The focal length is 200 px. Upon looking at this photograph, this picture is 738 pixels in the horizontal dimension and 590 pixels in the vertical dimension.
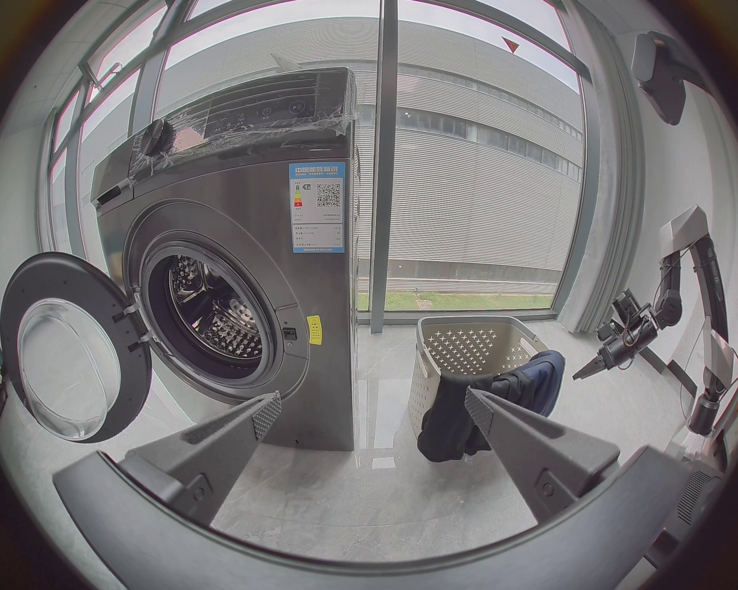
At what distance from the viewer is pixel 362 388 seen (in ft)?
2.44

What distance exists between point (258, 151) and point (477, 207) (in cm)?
105.5

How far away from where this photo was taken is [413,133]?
74.9 cm

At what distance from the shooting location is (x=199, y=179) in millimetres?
191

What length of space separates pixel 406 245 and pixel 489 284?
0.61m

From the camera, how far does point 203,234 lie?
23.5 centimetres

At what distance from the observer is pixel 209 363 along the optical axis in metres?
0.39

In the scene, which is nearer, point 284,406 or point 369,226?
point 284,406

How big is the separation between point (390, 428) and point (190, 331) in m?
0.66

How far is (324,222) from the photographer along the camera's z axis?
0.749 feet

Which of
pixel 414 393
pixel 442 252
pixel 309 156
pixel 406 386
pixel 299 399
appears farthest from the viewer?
pixel 442 252

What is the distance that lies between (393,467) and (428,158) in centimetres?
121.1

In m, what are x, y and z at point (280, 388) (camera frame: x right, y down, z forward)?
(-0.181, 0.192, 0.366)

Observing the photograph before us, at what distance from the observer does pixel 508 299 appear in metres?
1.21

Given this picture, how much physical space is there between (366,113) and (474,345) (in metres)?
1.02

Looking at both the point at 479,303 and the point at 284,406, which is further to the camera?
the point at 479,303

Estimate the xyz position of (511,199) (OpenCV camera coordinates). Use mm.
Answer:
(787, -529, 895)

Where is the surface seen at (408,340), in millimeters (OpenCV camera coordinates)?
(210, 240, 1030)

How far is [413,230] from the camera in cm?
97.9

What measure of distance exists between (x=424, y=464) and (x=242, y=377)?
55.7 centimetres

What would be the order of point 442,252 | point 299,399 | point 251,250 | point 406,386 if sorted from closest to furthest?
1. point 251,250
2. point 299,399
3. point 406,386
4. point 442,252

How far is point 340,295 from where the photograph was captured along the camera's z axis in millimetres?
271

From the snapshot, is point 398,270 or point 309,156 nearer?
point 309,156
